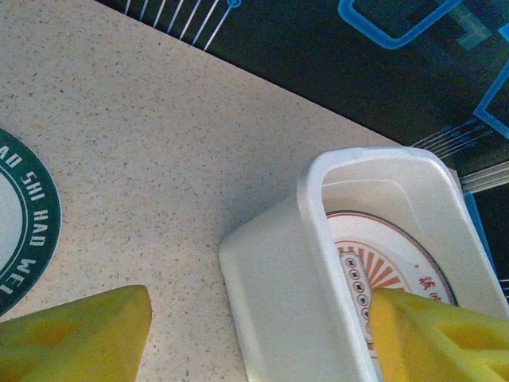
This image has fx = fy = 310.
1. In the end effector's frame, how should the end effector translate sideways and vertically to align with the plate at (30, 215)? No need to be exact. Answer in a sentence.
The sideways and vertical offset from the gripper's axis to the plate at (30, 215) is 19 centimeters left and 6 centimeters down.
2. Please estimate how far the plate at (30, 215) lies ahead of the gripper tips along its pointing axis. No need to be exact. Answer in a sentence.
Projected onto the approach axis, the distance from the fingertips to the plate at (30, 215) comes to 15 centimeters.
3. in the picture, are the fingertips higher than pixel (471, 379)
Yes.
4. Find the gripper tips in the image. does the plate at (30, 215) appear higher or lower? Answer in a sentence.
The plate at (30, 215) is higher in the image.
